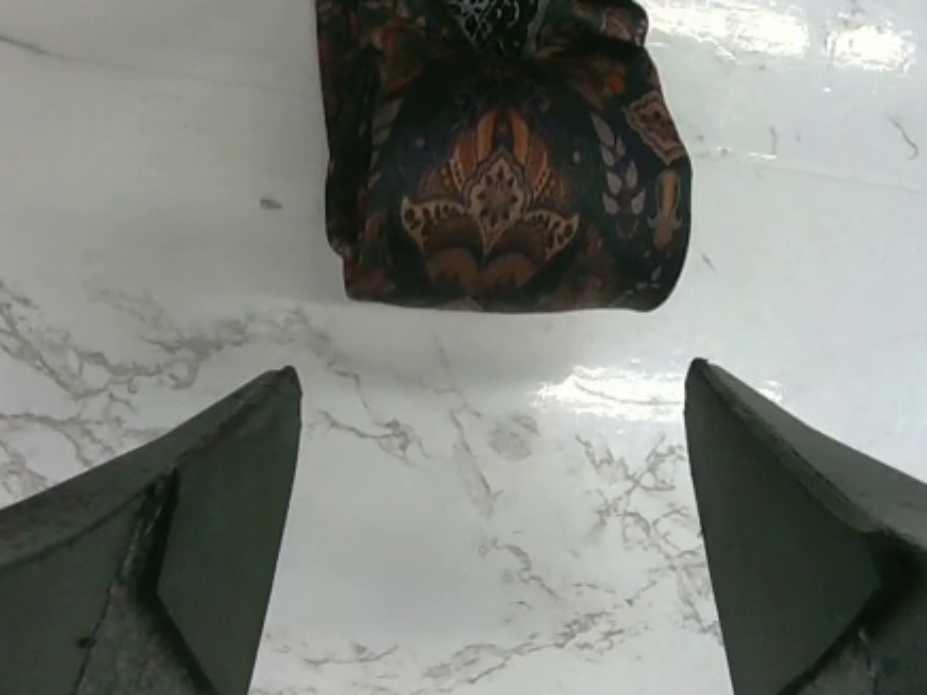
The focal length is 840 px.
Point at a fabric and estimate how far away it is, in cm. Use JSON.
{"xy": [498, 183], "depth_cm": 14.8}
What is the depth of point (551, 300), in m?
0.160
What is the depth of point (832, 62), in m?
0.211
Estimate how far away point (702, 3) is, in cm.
20.5
